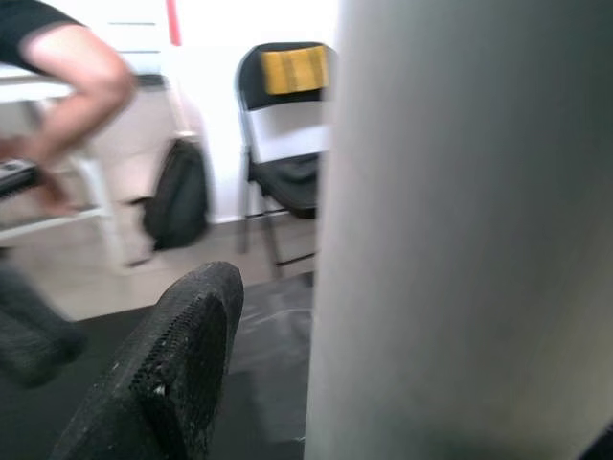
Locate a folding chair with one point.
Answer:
[251,84]

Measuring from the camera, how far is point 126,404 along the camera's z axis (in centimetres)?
5.7

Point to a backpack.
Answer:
(177, 197)

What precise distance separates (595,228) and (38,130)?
3.542 feet

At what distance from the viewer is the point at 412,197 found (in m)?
0.050

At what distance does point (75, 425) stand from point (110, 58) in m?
0.985

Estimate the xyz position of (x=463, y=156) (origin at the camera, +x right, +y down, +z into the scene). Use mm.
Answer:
(18, -8, 44)

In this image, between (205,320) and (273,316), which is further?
(273,316)

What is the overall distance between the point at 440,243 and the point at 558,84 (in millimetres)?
21

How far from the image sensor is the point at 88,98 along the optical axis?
2.822 ft

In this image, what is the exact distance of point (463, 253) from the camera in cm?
4.9

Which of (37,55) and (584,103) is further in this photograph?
(37,55)

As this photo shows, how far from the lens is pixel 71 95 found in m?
0.865

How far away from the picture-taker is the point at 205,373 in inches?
2.77

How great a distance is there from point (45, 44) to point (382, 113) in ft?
3.357

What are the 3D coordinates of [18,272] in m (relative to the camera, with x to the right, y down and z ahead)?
(-0.110, 0.018, 0.146)

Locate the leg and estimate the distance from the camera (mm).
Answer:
[460, 230], 48 mm

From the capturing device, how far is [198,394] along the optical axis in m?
0.068

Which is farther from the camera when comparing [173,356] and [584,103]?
[173,356]

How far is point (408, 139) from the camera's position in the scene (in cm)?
4.8
